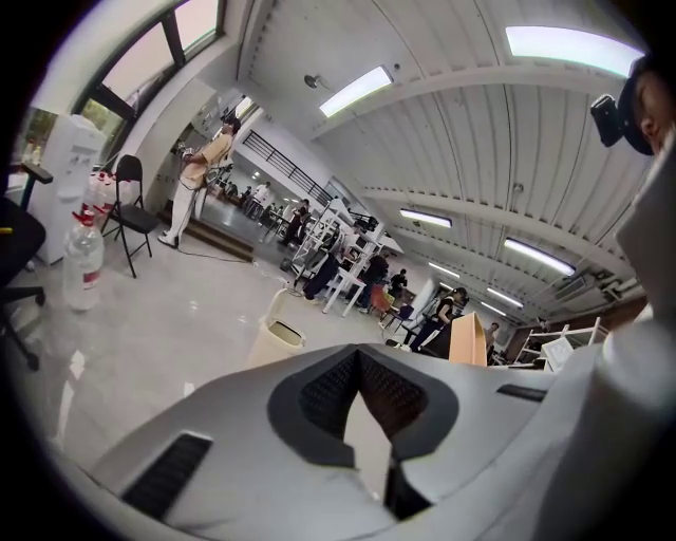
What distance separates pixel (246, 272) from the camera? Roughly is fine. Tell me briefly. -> From the viewpoint of this photo, pixel (246, 272) is 221 cm away.
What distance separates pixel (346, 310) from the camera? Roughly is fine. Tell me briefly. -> From the viewpoint of this photo, pixel (346, 310) is 290 cm away.
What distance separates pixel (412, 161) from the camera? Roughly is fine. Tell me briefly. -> From the viewpoint of this photo, pixel (412, 161) is 217 cm away.
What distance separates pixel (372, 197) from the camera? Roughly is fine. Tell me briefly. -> From the viewpoint of this photo, pixel (372, 197) is 371 cm away.
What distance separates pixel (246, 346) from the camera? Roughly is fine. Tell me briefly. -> From the viewpoint of this photo, pixel (246, 346) is 102 cm away.
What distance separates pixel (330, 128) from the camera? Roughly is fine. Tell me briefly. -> From the viewpoint of this photo, pixel (330, 128) is 209 cm away.
